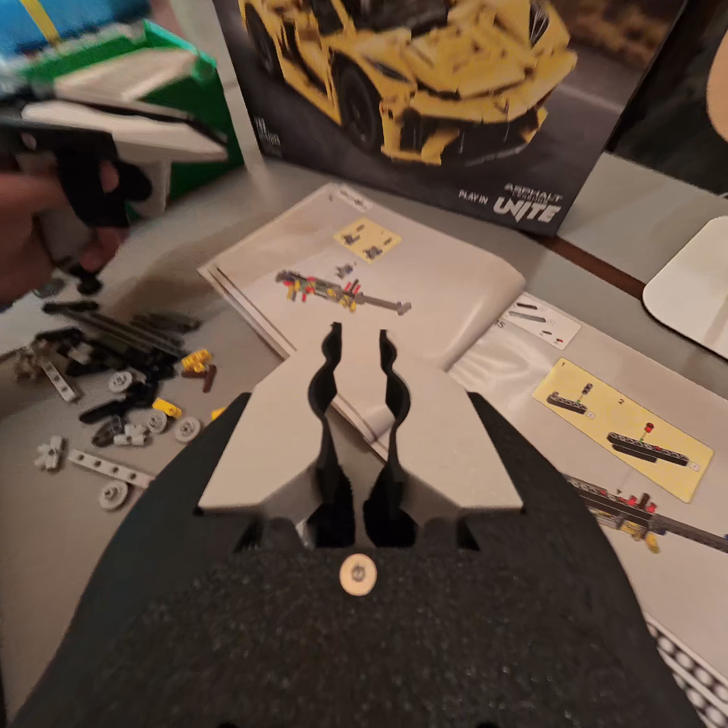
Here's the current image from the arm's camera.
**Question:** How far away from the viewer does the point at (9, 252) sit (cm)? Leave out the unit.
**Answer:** 20

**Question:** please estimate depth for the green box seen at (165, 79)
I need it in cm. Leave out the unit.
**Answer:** 31

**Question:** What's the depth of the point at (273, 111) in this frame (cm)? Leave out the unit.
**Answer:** 35

